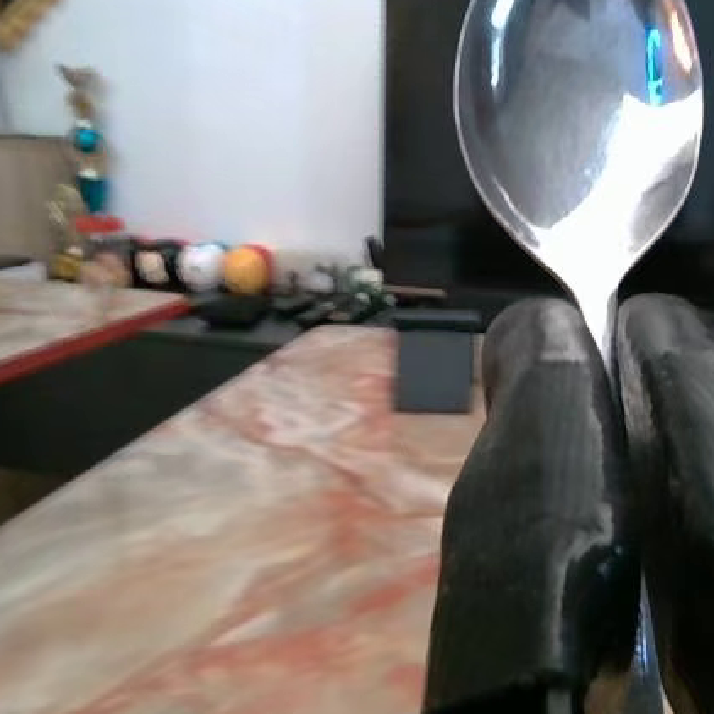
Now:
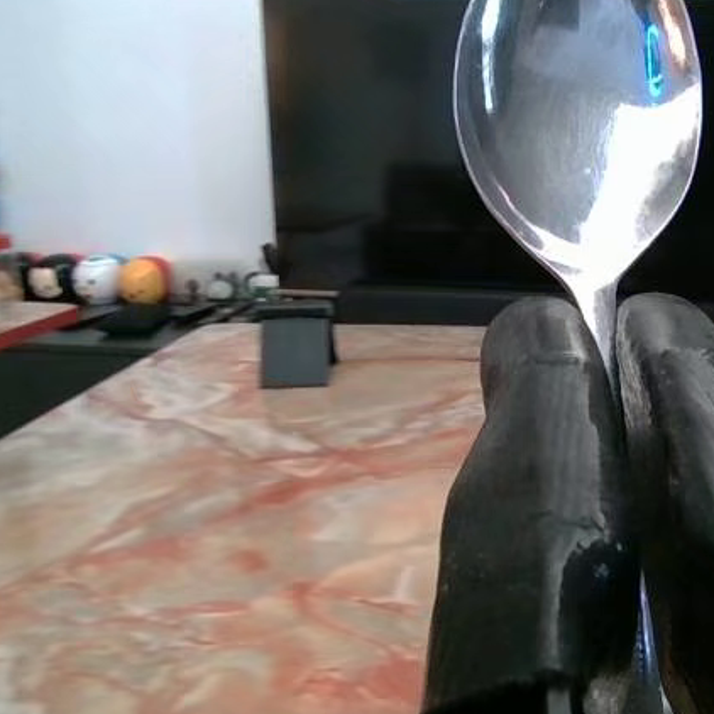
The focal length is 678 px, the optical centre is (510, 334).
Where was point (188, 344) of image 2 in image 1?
[305, 348]
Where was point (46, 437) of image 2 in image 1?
[157, 460]
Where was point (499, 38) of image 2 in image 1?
moved
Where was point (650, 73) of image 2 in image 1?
moved
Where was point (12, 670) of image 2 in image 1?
out of view
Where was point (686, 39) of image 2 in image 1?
moved
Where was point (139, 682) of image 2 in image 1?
out of view
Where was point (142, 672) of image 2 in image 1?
out of view
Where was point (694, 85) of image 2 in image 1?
moved
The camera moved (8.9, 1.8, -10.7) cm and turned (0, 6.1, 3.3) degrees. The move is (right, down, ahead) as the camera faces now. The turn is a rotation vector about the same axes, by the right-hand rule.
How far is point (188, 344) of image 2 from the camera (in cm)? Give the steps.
In image 1: (305, 348)
Lens distortion: small
Without the rotation = (305, 348) rotated by (0, -6.1, -3.3) degrees = (225, 363)
Disparity in x = 225 − 188 = 37 px
Pixels from centre = 225 − 510 = -285 px
Depth = (focal length × move right − pixels from centre × move ahead) ÷ disparity = (678 × 8.9 − (-285) × (-10.7)) ÷ 37 = (6034.2 − 3049.5) ÷ 37 = 2984.7 ÷ 37 = 80.7 cm
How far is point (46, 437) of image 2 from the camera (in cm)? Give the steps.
In image 1: (157, 460)
Lens distortion: small
Without the rotation = (157, 460) rotated by (0, -6.1, -3.3) degrees = (68, 492)
Disparity in y = 492 − 437 = 55 px
Pixels from centre = 492 − 334 = 158 px
Depth = (focal length × move down − pixels from centre × move ahead) ÷ disparity = (678 × 1.8 − 158 × (-10.7)) ÷ 55 = (1220.4 − (-1690.6)) ÷ 55 = 2911 ÷ 55 = 52.9 cm
